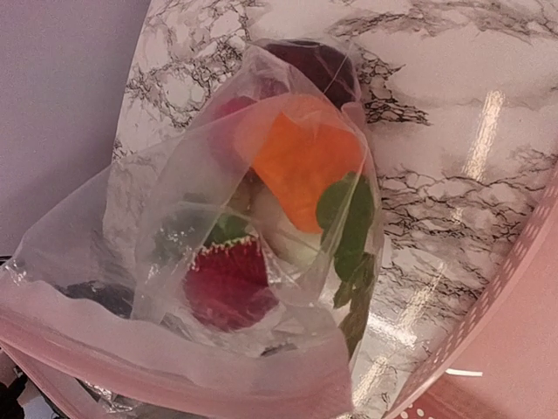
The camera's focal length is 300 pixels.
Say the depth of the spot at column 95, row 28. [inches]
It's about 18.7 in away.

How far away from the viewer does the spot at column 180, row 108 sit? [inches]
Roughly 16.1 in from the viewpoint.

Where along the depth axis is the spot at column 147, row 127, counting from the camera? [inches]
Its depth is about 18.5 in.

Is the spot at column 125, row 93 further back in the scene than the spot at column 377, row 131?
Yes.

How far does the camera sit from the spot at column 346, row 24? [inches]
The depth is 10.0 in.

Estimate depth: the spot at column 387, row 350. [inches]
Close to 9.8 in.

